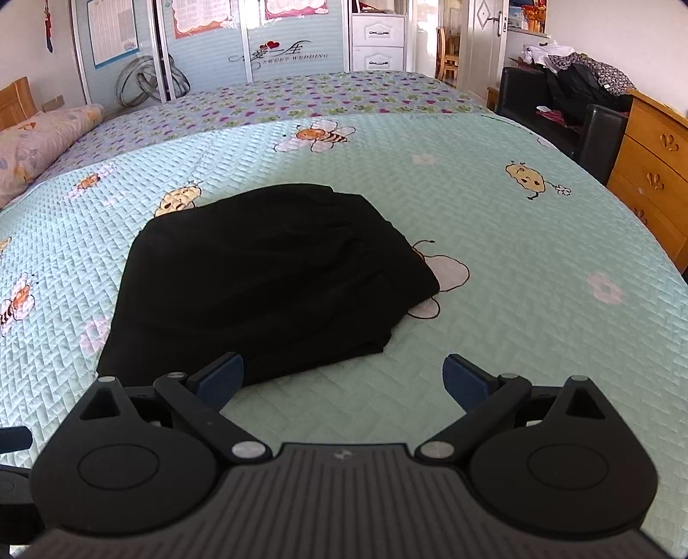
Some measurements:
depth of point (403,296): 278 mm.
depth of the garment at (267,275): 280 mm.
depth of point (204,59): 1790 mm.
depth of point (302,177): 488 mm.
depth of point (491,218): 391 mm.
depth of point (173,195): 477 mm.
point (582,333) range from camera: 257 mm.
